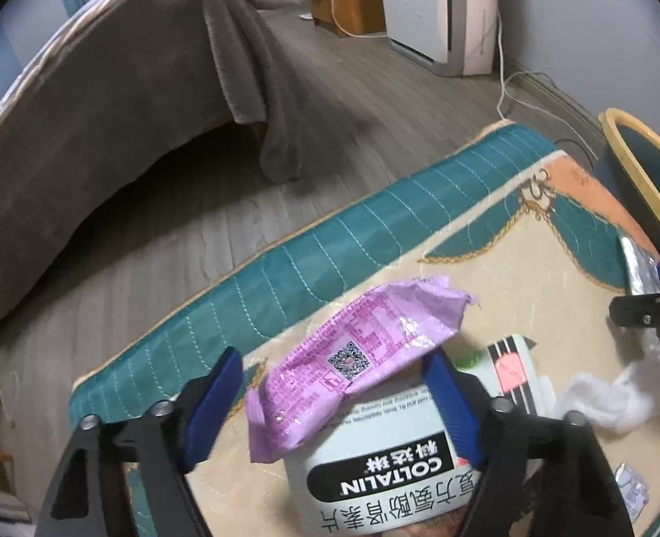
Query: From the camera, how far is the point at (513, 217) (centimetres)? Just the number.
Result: 15
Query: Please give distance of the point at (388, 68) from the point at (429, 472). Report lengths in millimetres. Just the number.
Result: 1013
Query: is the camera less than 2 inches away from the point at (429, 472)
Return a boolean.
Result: False
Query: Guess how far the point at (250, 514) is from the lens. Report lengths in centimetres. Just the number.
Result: 11
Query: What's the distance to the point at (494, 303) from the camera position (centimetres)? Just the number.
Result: 14
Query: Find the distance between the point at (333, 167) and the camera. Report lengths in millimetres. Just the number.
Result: 543
